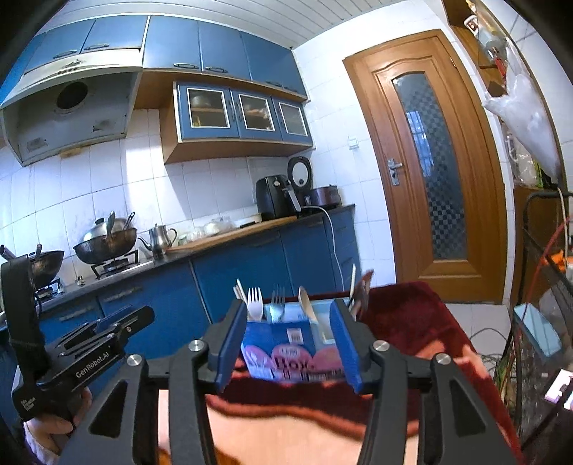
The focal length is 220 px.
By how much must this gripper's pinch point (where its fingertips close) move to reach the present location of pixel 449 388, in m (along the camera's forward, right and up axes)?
(-0.078, 0.059, -0.015)

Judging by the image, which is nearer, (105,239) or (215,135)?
(105,239)

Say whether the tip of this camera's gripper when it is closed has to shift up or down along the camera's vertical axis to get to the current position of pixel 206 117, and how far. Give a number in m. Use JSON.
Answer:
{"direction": "up", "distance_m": 0.761}

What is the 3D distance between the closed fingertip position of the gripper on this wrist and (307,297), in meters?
0.217

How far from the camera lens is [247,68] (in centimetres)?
107.9

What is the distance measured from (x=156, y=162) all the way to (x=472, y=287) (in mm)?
2179

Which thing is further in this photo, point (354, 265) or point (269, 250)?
point (354, 265)

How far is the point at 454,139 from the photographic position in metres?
0.933

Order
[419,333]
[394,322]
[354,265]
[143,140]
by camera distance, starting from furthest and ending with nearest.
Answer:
[354,265] → [143,140] → [394,322] → [419,333]

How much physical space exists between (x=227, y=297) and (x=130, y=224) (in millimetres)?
516

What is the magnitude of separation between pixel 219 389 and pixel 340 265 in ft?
4.754

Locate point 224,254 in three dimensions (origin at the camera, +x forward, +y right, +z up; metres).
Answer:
(0.857, -0.253, -0.024)

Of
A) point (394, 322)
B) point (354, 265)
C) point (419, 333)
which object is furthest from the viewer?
point (354, 265)

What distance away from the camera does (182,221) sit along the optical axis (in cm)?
121.0

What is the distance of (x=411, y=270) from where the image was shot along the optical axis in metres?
1.381

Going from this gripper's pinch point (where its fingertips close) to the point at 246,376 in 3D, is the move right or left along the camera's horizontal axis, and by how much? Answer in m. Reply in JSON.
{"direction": "left", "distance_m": 0.073}

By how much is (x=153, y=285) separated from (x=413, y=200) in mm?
1493

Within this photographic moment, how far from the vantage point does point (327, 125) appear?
1522 millimetres

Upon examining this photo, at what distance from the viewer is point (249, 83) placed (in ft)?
3.641

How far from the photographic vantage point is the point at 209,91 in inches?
38.85

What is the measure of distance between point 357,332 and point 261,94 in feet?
5.354

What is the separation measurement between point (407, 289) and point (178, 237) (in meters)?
1.126

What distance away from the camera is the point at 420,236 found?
1284 mm

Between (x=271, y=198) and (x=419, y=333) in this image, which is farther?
(x=271, y=198)

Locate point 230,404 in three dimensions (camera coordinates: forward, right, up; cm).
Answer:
(26.9, -8.8, -24.3)

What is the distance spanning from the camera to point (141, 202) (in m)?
1.029

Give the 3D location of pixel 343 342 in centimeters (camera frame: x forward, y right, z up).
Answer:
(9.4, 2.7, -4.4)
